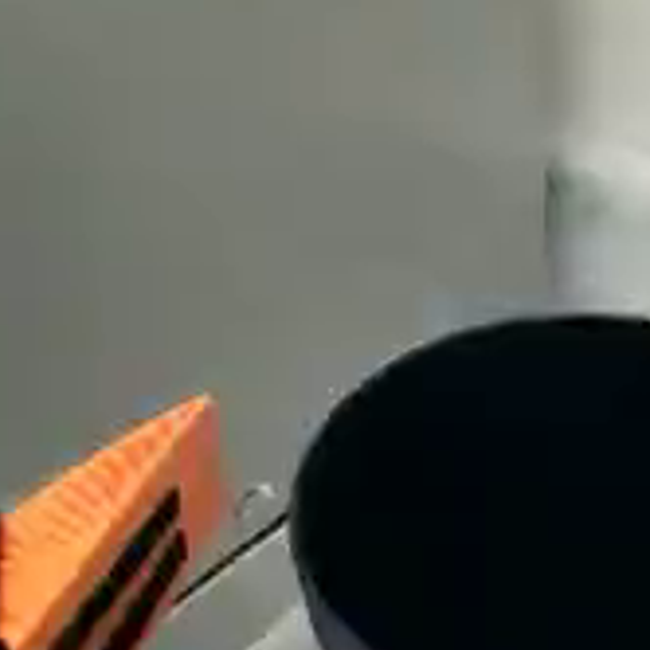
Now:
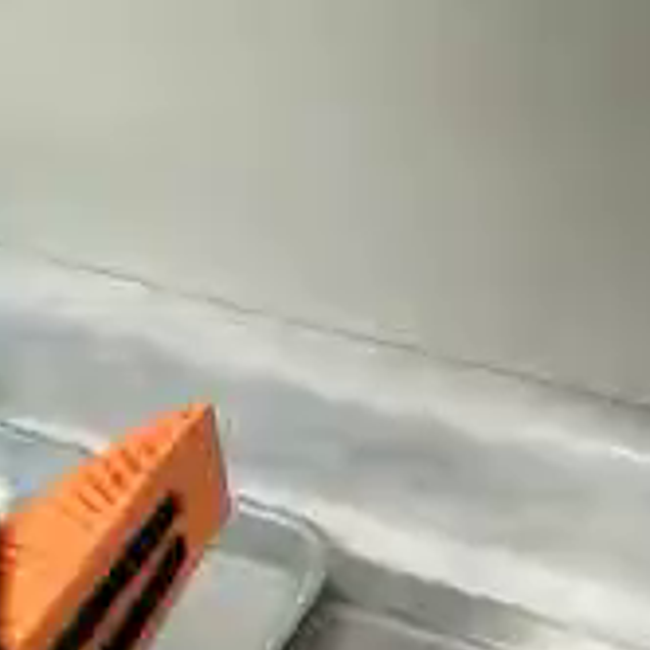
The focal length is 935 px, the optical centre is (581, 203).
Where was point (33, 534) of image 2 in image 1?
on the gripper
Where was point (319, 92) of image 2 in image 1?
out of view
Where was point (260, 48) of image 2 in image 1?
out of view
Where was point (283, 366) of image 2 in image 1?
out of view
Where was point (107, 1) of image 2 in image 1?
out of view
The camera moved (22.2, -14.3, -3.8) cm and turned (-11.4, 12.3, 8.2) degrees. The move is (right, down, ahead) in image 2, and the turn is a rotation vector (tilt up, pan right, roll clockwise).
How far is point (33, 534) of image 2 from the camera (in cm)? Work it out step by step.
Match in image 1: it moves with the camera, so can't triangulate
Depth by eye ≈ 13.5 cm
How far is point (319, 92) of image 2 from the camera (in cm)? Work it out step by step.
Match in image 1: out of view, so can't triangulate
Depth by eye ≈ 35.1 cm
